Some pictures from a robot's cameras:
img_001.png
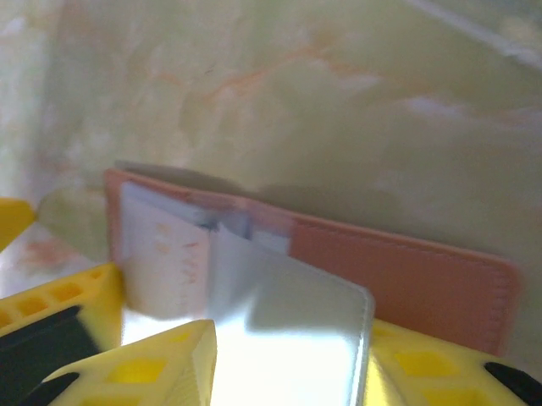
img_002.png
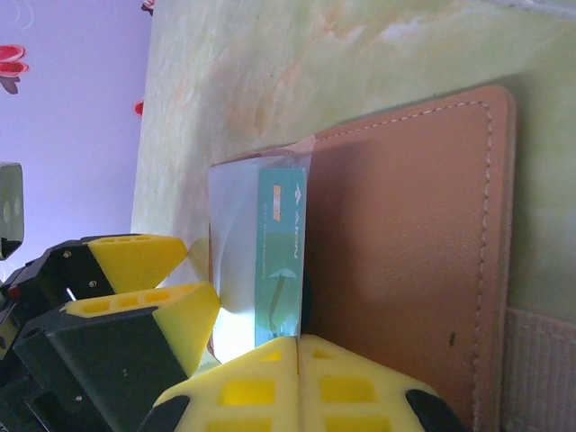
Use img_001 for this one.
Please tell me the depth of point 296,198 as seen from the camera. 10.7 cm.
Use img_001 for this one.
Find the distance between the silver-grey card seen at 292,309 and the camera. 10.4 cm.
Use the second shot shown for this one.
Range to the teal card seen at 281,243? 10.4 cm.
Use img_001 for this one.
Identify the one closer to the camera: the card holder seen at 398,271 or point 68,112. The card holder seen at 398,271.
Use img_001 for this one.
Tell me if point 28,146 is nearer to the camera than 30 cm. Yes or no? Yes.
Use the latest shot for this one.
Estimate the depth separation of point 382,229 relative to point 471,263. 2.1 cm.
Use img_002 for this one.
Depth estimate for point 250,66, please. 18.4 cm.
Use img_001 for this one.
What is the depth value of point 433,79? 8.3 cm.
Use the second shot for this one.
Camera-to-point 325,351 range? 8.1 cm.
